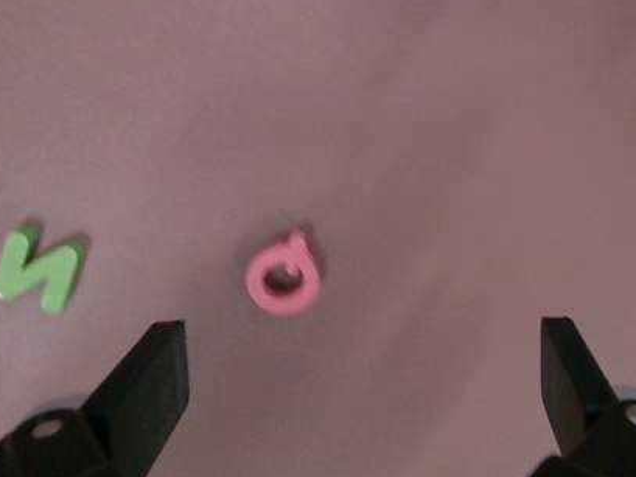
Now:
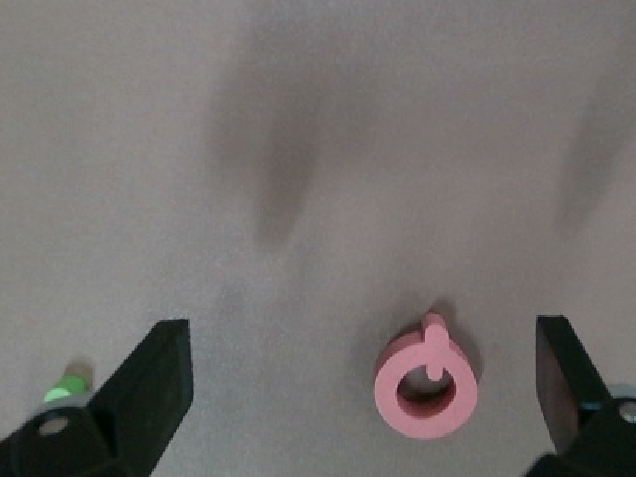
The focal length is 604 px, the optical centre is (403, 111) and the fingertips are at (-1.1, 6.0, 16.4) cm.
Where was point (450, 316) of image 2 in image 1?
[309, 232]
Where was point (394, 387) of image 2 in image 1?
[261, 276]
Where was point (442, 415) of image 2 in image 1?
[292, 299]
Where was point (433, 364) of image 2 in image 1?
[290, 262]
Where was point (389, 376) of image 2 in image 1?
[258, 268]
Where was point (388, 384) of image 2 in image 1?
[257, 273]
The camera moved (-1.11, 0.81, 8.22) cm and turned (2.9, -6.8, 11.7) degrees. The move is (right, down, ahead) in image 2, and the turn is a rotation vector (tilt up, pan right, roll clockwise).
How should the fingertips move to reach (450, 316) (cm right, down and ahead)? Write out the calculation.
Match in image 1: (309, 232)
Lens distortion: small
With the camera's turn undone = (309, 232) rotated by (-2.9, 6.8, -11.7) degrees = (410, 272)
Disparity in y = 272 - 316 = -44 px
Pixels from centre = 272 - 111 = 161 px
Depth = (focal length · move down - pixels from centre · move ahead) / disparity = (604 · 0.81 - 161 · 8.22) / (-44) = (489.24 - 1323.42) / (-44) = -834.18 / (-44) = 19.0 cm
Right of the camera = (x - centre x) · depth / focal length = (450 - 403) · 19.0 / 604 = 1.5 cm
Down from the camera = (y - centre y) · depth / focal length = (316 - 111) · 19.0 / 604 = 6.4 cm
Offset = (right, down, depth) - fingertips = (1.5, 6.4, 19.0) - (-1.1, 6.0, 16.4) = (2.6, 0.4, 2.6) cm
Between the fingers? no
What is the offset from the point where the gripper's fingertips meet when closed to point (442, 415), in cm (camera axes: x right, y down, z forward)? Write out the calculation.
Match in image 1: (292, 299)
Lens distortion: small
With the camera's turn undone = (292, 299) rotated by (-2.9, 6.8, -11.7) degrees = (407, 342)
Disparity in y = 342 - 415 = -73 px
Pixels from centre = 342 - 111 = 231 px
Depth = (focal length · move down - pixels from centre · move ahead) / disparity = (604 · 0.81 - 231 · 8.22) / (-73) = (489.24 - 1898.82) / (-73) = -1409.58 / (-73) = 19.3 cm
Right of the camera = (x - centre x) · depth / focal length = (442 - 403) · 19.3 / 604 = 1.2 cm
Down from the camera = (y - centre y) · depth / focal length = (415 - 111) · 19.3 / 604 = 9.7 cm
Offset = (right, down, depth) - fingertips = (1.2, 9.7, 19.3) - (-1.1, 6.0, 16.4) = (2.3, 3.7, 2.9) cm
Between the fingers? no
